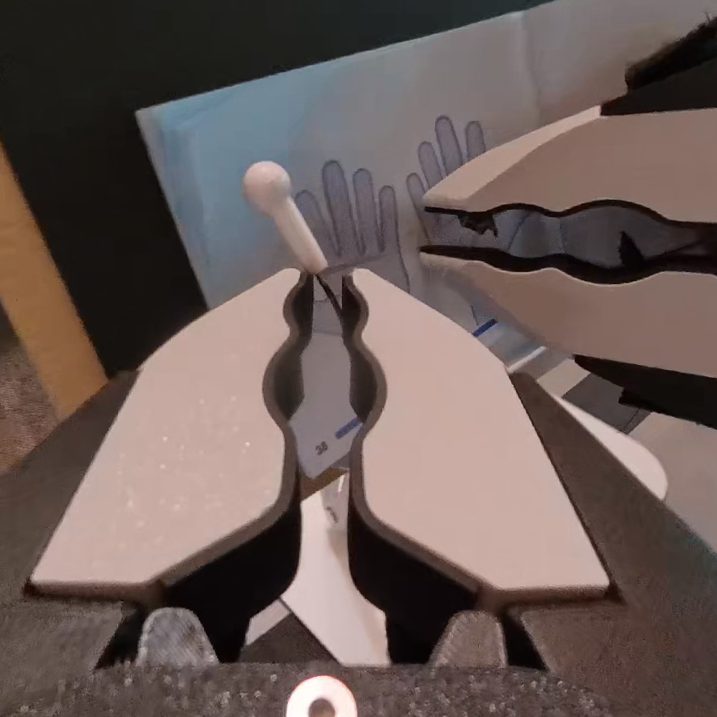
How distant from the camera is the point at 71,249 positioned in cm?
13.1

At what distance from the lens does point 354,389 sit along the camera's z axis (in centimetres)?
10.6

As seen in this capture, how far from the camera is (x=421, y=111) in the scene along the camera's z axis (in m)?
0.17

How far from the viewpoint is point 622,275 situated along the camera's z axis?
157 mm

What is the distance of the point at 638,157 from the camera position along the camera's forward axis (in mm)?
142

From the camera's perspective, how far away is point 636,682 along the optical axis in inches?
2.34

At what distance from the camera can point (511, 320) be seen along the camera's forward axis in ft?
0.57

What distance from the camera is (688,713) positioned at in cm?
5.8

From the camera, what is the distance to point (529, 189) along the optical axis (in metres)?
0.16
